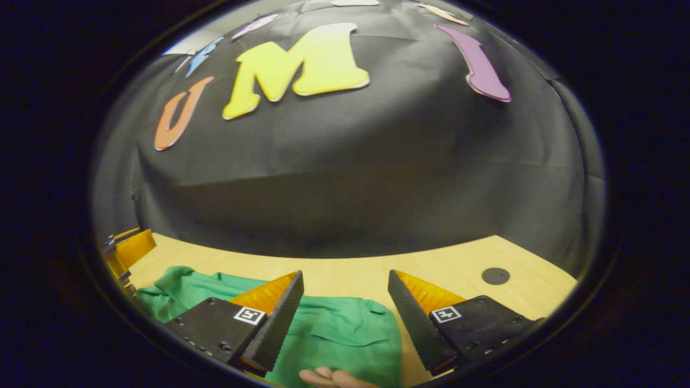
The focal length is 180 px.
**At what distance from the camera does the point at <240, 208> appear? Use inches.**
About 12.0 inches

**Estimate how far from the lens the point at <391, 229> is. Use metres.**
About 0.305 metres

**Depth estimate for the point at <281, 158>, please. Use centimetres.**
About 28.0 centimetres

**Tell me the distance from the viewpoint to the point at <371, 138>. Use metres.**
About 0.264 metres

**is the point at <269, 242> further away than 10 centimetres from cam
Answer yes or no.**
Yes

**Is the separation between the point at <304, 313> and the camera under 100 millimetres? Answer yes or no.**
No

